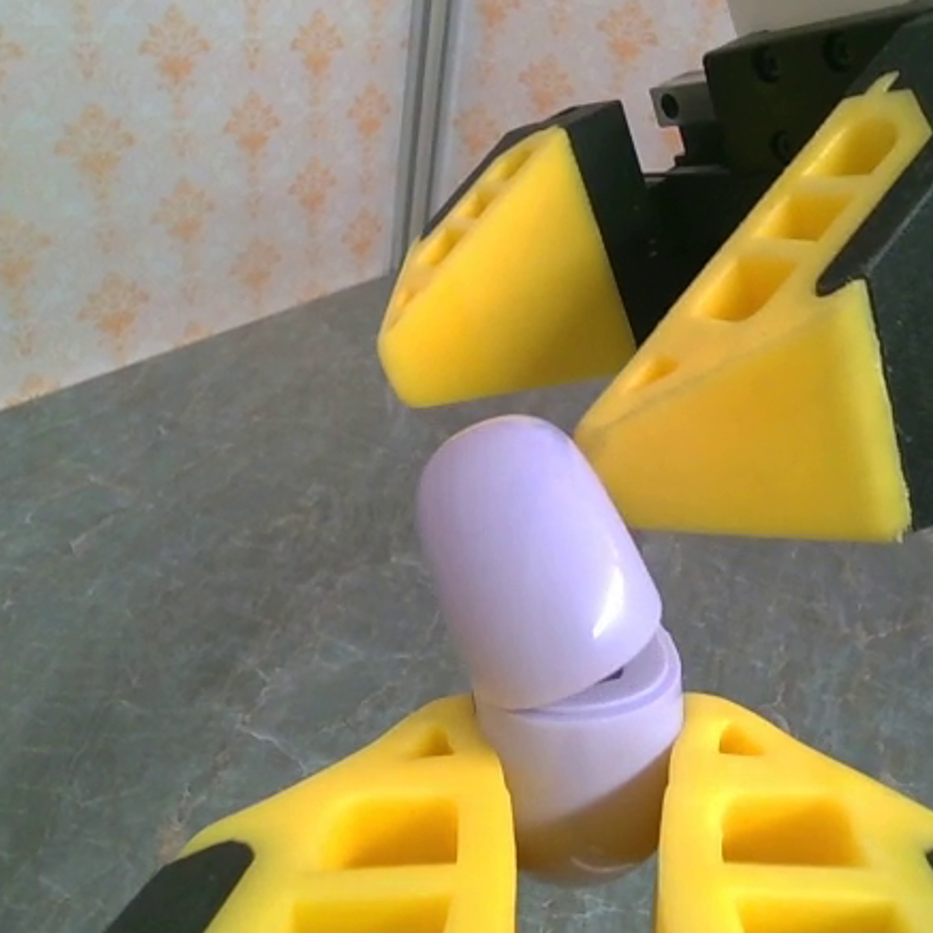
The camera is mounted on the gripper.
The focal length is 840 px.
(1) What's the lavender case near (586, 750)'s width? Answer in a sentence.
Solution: That'd be about 1.9 cm.
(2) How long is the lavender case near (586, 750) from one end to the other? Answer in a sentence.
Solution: My estimate is 4.5 cm.
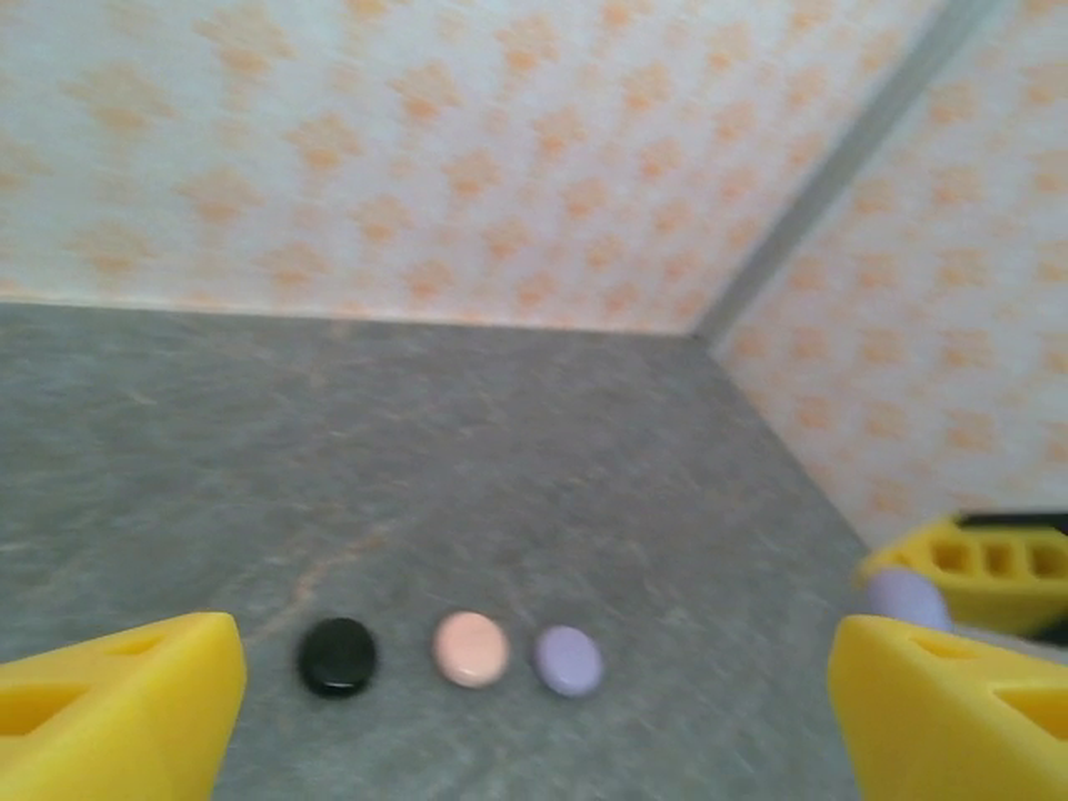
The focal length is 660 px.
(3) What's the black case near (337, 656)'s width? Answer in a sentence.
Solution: That'd be about 4.7 cm.
